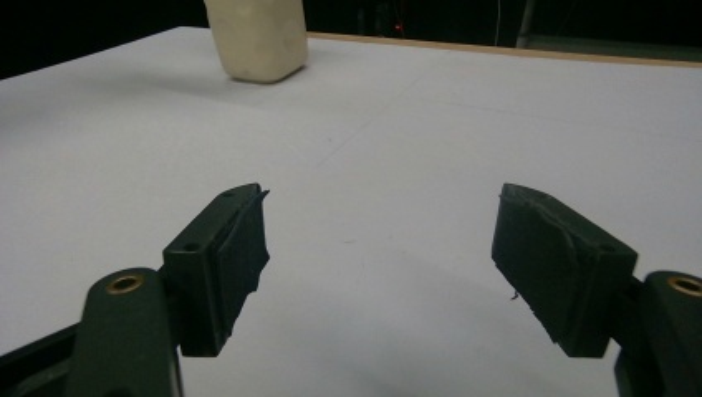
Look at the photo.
Q: Give the depth of the cup seen at (255, 38) relative to the camera. [centimeters] Just the number.
A: 34.9
Q: Looking at this photo, what's the depth of the spot at pixel (391, 129)? [centimeters] Just the number.
A: 28.4
Q: Work out how far the spot at pixel (181, 43) is from the camera's viewpoint. [centimeters] Just the number.
A: 55.6
Q: Distance from the spot at pixel (391, 129) to the cup seen at (255, 38)? [centimeters] Just the number.
A: 17.4
Q: Which is farther out, the spot at pixel (671, 219) or the spot at pixel (550, 255)?
A: spot at pixel (671, 219)
Q: Please report the distance between the lens and the spot at pixel (65, 343). [centimeters] Just the number.
A: 6.1
Q: Is the camera closer to the spot at pixel (467, 189) than to the spot at pixel (272, 295)? Reply YES or NO.
A: NO
Q: Kindly provide the distance between the spot at pixel (272, 295) and the spot at pixel (181, 43). [centimeters] Just the number.
A: 53.4
